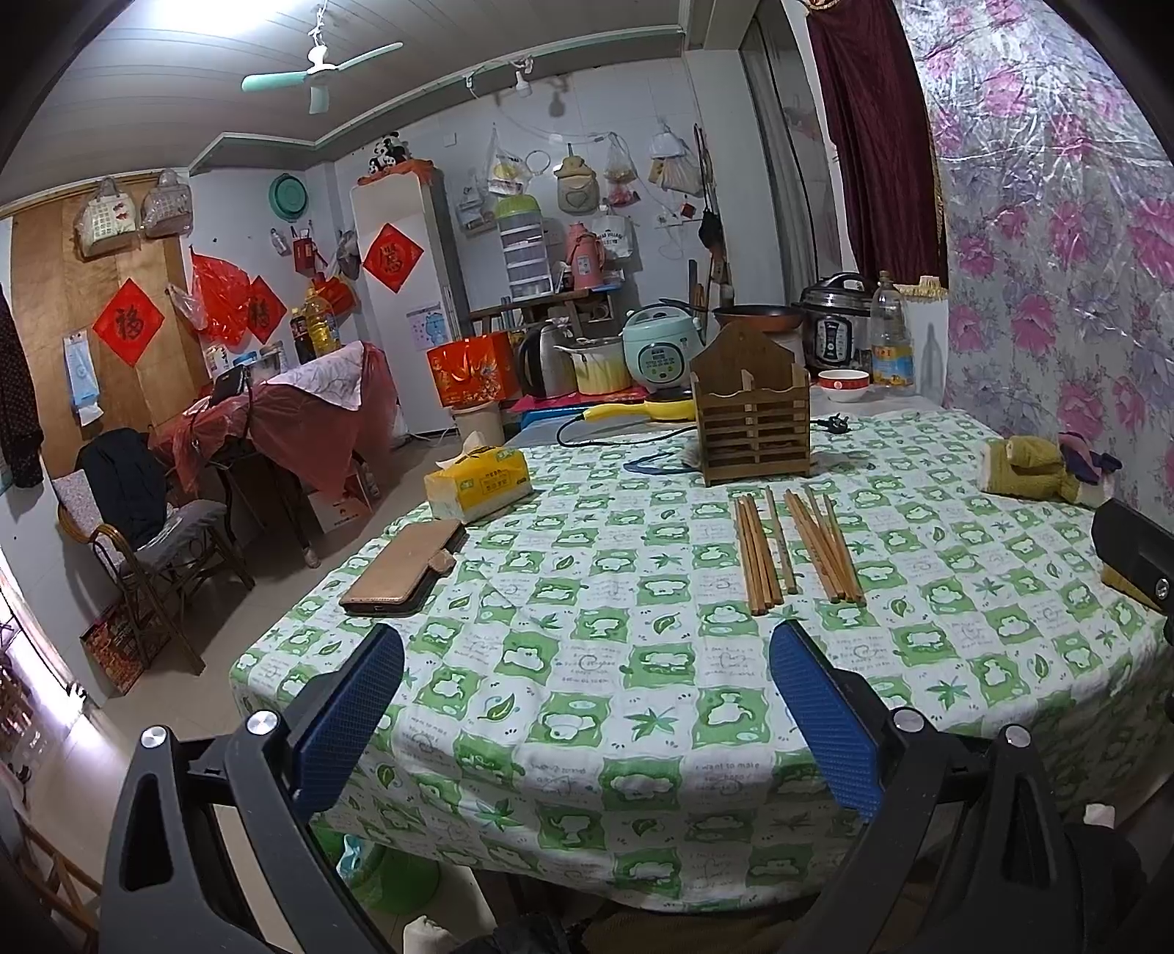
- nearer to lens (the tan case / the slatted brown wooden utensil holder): The tan case
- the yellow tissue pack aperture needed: 8.7 centimeters
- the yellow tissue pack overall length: 14.4 centimeters
